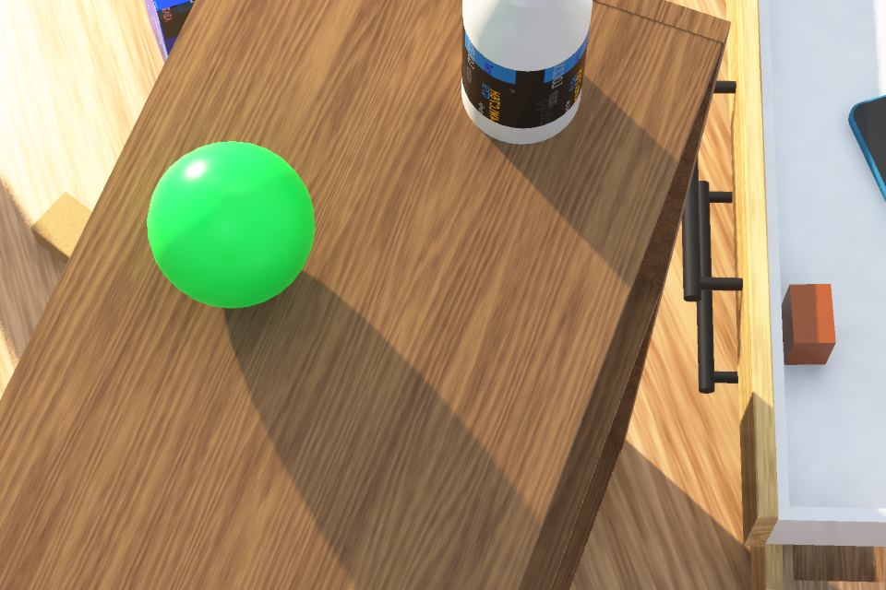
1. What is the depth value of the surface at (8, 124)?
60.7 inches.
2. What is the depth value of the ball located at (231, 224)?
32.0 inches.
3. What is the depth value of the block located at (808, 324)?
49.1 inches.
4. What is the depth value of the surface at (666, 206)?
42.5 inches.
5. What is the depth value of the surface at (459, 101)?
35.6 inches.
6. What is the depth value of the surface at (550, 523)?
44.3 inches.
7. distance camera the surface at (60, 199)
58.6 inches.
